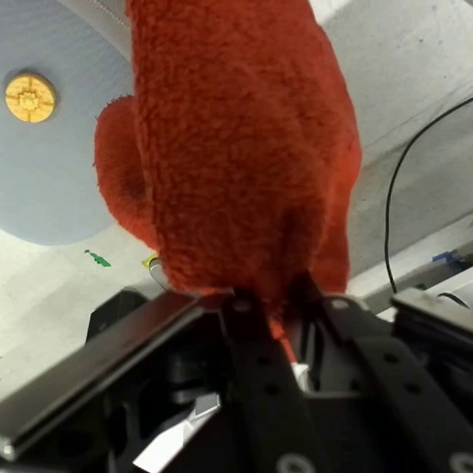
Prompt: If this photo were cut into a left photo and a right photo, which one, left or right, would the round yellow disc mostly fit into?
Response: left

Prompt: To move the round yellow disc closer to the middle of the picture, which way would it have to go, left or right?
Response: right

